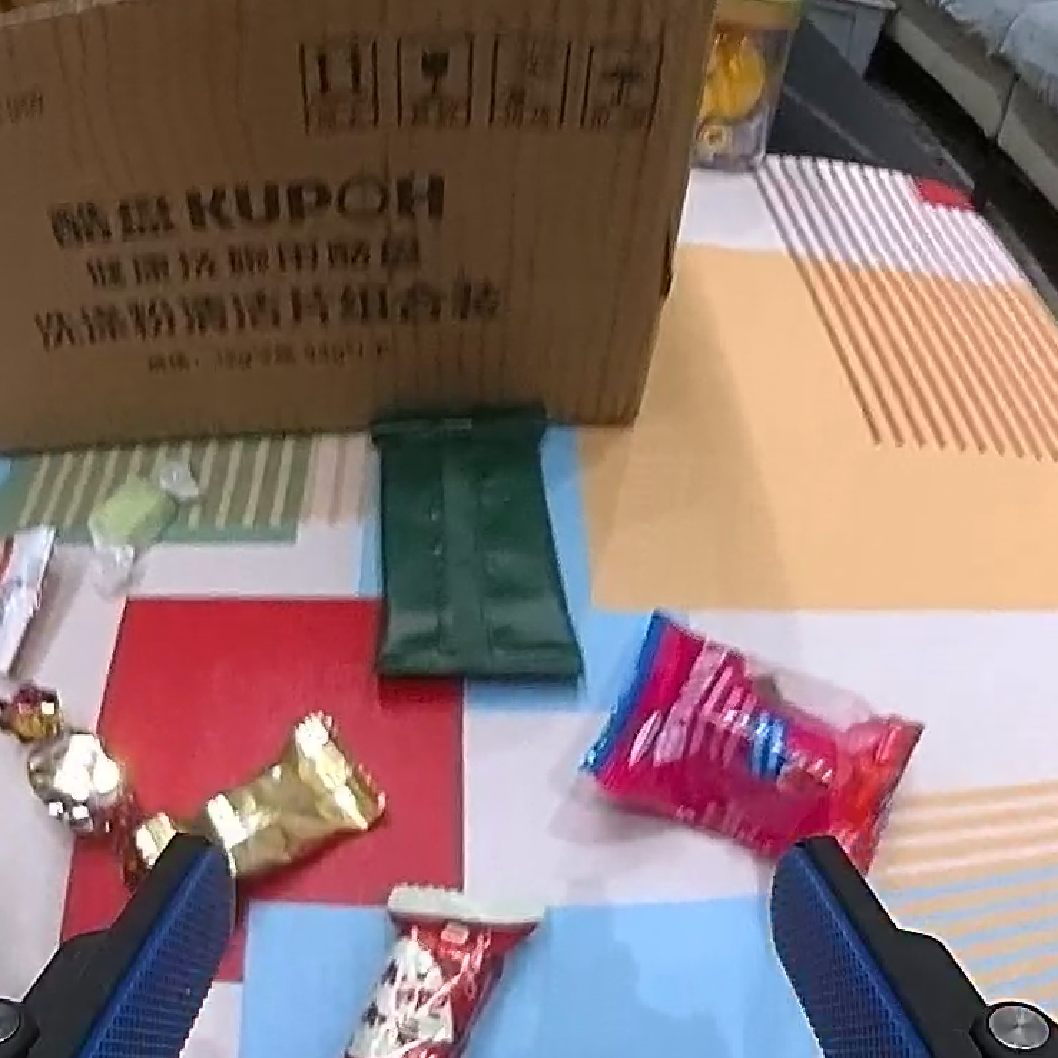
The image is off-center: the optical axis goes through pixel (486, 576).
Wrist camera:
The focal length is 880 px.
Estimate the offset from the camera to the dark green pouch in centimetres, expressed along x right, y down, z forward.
(-0.9, -1.4, 23.8)
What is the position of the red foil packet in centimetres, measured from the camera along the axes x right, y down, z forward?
(-1.6, 8.3, 15.8)
